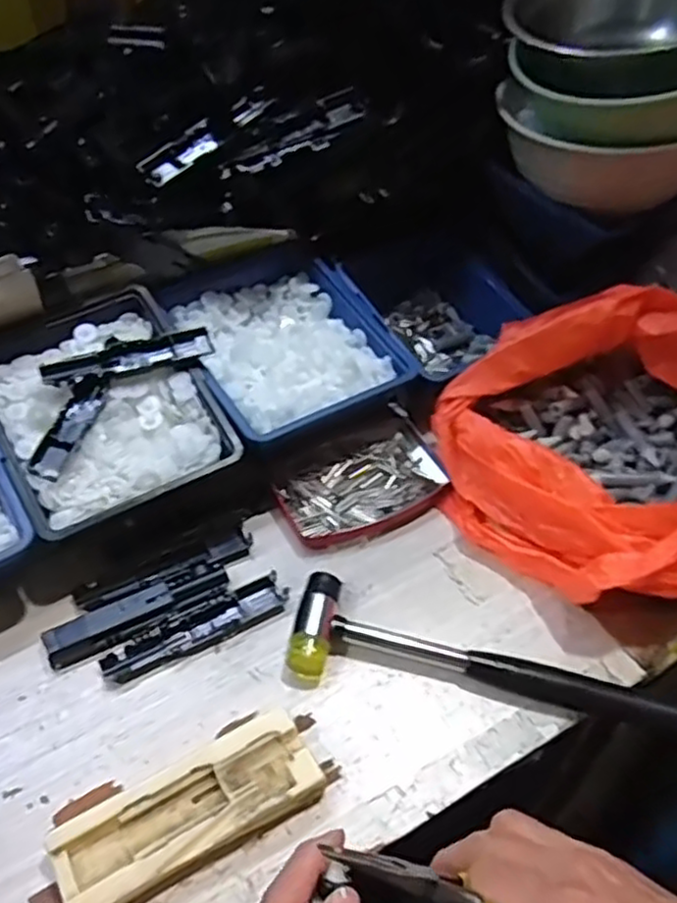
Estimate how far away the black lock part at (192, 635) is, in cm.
43.3
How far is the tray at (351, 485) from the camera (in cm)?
50.4
